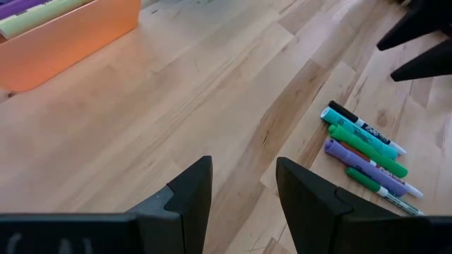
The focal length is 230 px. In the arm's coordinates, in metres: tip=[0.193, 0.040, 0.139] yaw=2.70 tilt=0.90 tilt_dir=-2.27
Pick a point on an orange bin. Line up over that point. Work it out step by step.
Orange bin: at (47, 49)
Spot straight below the gripper: (193, 214)
Error right in the image ≈ -0.157 m
Error up in the image ≈ 0.134 m
Image right, in the arm's axes = (cos(yaw), sin(yaw)) = (cos(2.70), sin(2.70)) = (-0.904, 0.427)
Image up, in the arm's axes = (-sin(yaw), cos(yaw)) = (-0.427, -0.904)
Move = error right * image right + error up * image up = -0.157 * (-0.904, 0.427) + 0.134 * (-0.427, -0.904) = (0.085, -0.188) m
Goal = tip + move = (0.193, 0.040) + (0.085, -0.188) = (0.278, -0.148) m
Length of the move = sqrt(0.085^2 + (-0.188)^2) = 0.206 m
Already lined up (within 0.02 m)? 0.206 >= 0.02, so no
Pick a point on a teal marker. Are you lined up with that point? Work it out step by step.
Teal marker: at (330, 116)
Spot straight below the gripper: (193, 214)
Error right in the image ≈ 0.176 m
Error up in the image ≈ 0.135 m
Image right, in the arm's axes = (cos(yaw), sin(yaw)) = (cos(2.70), sin(2.70)) = (-0.904, 0.427)
Image up, in the arm's axes = (-sin(yaw), cos(yaw)) = (-0.427, -0.904)
Move = error right * image right + error up * image up = 0.176 * (-0.904, 0.427) + 0.135 * (-0.427, -0.904) = (-0.217, -0.047) m
Goal = tip + move = (0.193, 0.040) + (-0.217, -0.047) = (-0.024, -0.007) m
Length of the move = sqrt((-0.217)^2 + (-0.047)^2) = 0.222 m
Lined up (within 0.02 m)? 0.222 >= 0.02, so no
